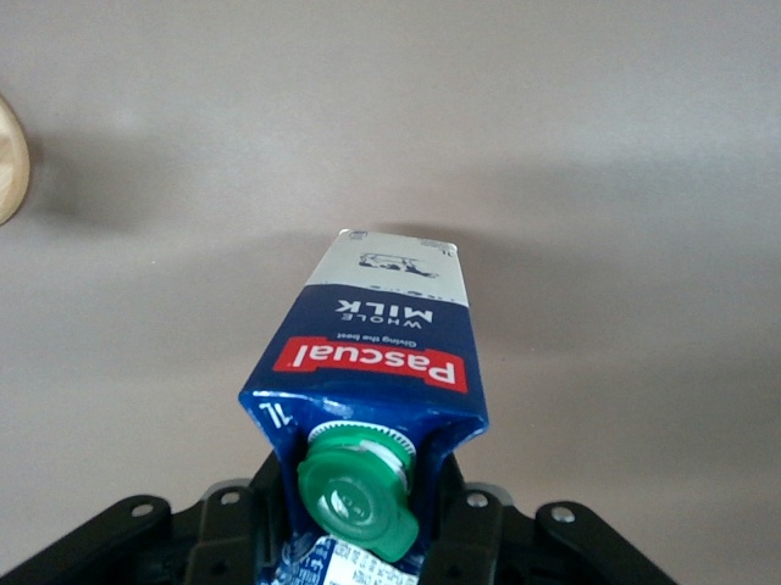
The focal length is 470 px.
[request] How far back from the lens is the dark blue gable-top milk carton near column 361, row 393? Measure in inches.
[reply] Approximately 4.9 in.
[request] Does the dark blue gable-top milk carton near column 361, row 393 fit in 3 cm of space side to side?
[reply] No.
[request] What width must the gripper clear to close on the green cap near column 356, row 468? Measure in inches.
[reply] Approximately 1.1 in.
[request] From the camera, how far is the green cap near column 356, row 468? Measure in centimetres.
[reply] Approximately 11.7 cm.
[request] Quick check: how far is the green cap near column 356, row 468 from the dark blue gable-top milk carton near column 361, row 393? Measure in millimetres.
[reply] Approximately 19 mm.
